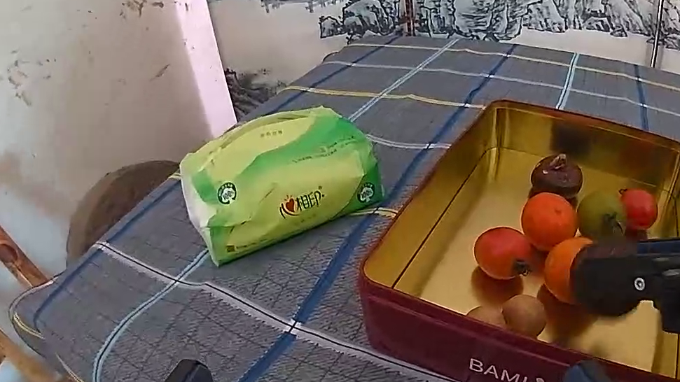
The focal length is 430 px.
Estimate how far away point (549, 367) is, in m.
0.169
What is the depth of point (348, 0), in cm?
78.8
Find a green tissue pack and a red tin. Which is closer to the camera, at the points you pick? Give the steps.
Green tissue pack: at (279, 181), depth: about 27.9 cm
Red tin: at (461, 361), depth: about 19.7 cm
Comparison: 19.7 < 27.9
Closer: red tin
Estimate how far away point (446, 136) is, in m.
0.406
